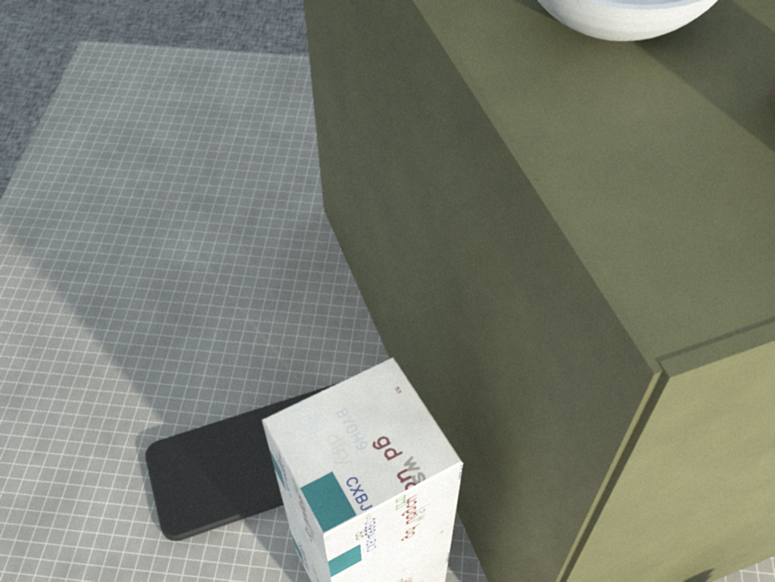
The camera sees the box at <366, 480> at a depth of 16 in.
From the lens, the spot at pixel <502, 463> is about 18 in away.
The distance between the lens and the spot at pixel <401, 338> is 24 in.
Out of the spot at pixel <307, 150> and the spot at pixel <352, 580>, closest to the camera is the spot at pixel <352, 580>.
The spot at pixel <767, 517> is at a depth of 19 in.
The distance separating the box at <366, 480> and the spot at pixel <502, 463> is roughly 3 in.
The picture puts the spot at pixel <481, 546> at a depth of 22 in.
